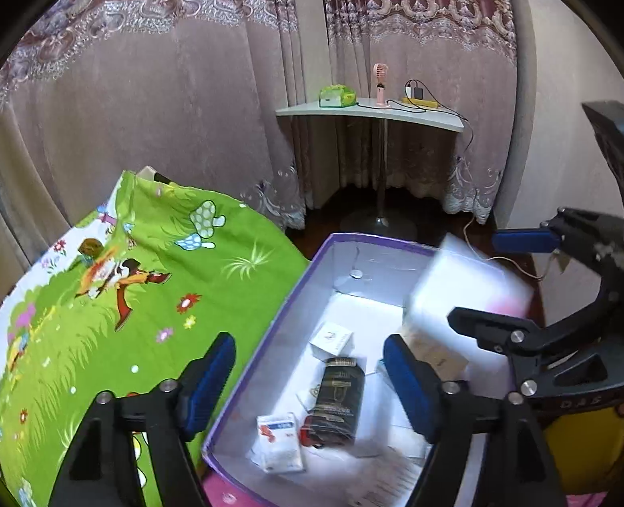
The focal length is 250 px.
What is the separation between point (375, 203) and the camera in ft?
4.981

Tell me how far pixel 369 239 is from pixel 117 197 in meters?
0.543

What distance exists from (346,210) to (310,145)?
481 mm

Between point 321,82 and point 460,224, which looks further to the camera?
point 460,224

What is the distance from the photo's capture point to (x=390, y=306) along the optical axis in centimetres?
36.5

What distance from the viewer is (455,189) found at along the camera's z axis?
122.4cm

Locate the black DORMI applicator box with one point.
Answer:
[338,398]

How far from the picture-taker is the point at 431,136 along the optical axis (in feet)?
3.833

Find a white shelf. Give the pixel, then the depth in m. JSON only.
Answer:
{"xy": [373, 112], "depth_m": 0.700}

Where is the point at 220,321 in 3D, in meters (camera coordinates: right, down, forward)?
(-0.098, 0.071, 0.244)

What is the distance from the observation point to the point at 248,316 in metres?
0.247

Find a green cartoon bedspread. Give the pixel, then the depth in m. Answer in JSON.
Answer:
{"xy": [132, 294], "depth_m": 0.289}

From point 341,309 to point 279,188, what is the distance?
0.770 m

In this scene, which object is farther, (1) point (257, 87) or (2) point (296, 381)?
(1) point (257, 87)

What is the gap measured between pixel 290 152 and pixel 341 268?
2.649 ft

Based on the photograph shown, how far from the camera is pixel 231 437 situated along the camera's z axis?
168 millimetres

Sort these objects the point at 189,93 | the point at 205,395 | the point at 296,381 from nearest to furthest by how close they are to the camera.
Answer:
the point at 205,395 → the point at 296,381 → the point at 189,93

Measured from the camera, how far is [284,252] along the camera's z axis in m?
0.318

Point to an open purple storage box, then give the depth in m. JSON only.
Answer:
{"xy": [272, 337], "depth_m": 0.224}

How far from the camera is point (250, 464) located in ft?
0.594

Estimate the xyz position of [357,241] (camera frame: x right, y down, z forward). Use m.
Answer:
(0.061, -0.016, 0.329)
